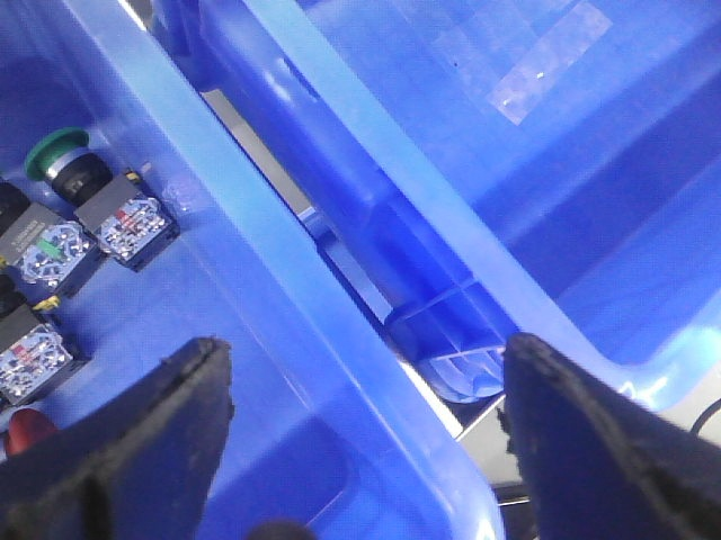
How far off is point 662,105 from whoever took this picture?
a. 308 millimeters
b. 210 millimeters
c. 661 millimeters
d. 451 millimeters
d
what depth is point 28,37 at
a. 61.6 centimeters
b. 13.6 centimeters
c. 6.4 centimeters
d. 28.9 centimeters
d
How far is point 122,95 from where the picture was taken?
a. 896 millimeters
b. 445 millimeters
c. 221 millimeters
c
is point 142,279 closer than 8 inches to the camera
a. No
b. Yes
a
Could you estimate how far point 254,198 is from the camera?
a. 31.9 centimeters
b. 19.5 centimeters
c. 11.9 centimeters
b
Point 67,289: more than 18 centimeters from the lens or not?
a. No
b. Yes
b
